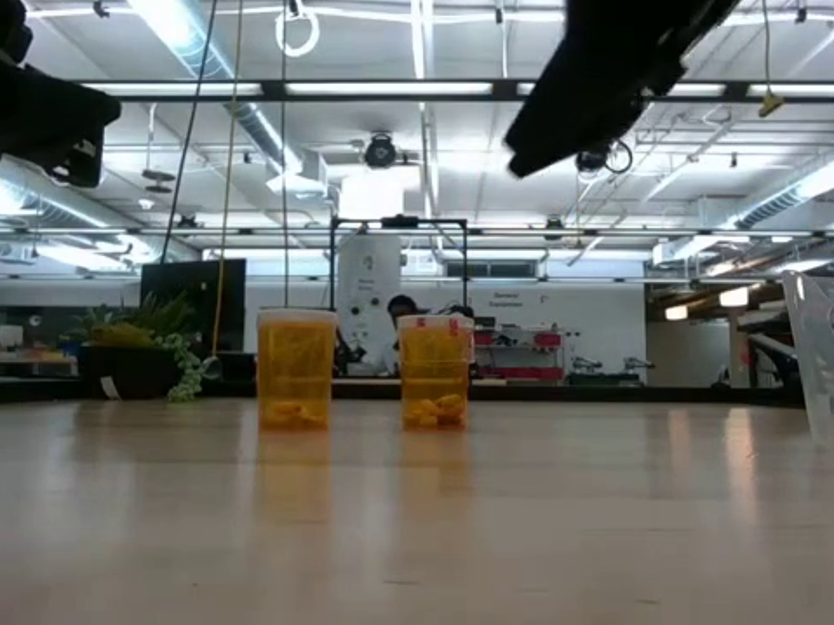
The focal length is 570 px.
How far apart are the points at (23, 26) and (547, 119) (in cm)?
36.4
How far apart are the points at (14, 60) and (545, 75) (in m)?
0.365
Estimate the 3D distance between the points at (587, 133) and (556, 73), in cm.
7.8
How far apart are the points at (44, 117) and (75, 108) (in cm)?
1.7
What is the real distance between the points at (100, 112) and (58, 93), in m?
0.023
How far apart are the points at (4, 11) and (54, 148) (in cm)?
9.6
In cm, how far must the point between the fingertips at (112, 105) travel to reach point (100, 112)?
1.0
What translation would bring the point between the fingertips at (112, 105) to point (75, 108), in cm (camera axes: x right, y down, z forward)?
-1.5, 0.6, -1.1
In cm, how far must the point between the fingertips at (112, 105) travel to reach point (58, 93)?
2.7
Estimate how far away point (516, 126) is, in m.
0.280
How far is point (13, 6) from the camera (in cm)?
36.4
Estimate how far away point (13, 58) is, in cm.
38.5
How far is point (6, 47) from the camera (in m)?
0.370
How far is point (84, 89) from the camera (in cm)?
32.7
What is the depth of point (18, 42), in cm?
38.4
